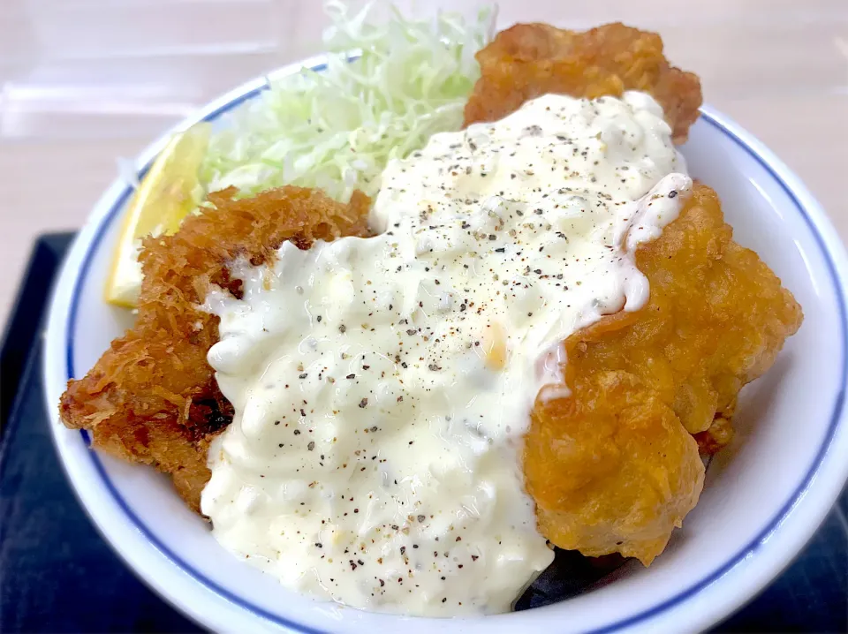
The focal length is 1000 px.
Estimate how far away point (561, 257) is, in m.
0.201
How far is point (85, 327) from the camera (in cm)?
21.7
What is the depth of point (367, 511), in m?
0.190
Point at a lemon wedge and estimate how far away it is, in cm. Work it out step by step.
Position in the image: (156, 209)
Edges: (110, 303), (202, 123)
Size in the image = √((202 − 110)² + (303 − 123)²) = 202 px
Actual size ≈ 4.8 cm
Depth = focal length × actual size ÷ size in the image = 1000 × 4.8 ÷ 202 = 23.8 cm
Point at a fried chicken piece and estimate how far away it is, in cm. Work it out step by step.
Position in the image: (656, 391)
Edges: (566, 547), (736, 245)
Size in the image = √((736 − 566)² + (547 − 245)²) = 347 px
Actual size ≈ 6.4 cm
Depth = focal length × actual size ÷ size in the image = 1000 × 6.4 ÷ 347 = 18.4 cm
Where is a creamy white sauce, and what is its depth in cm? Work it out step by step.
Position in the image: (432, 358)
Edges: (276, 577), (630, 93)
Size in the image = √((630 − 276)² + (577 − 93)²) = 600 px
Actual size ≈ 11.6 cm
Depth = focal length × actual size ÷ size in the image = 1000 × 11.6 ÷ 600 = 19.3 cm
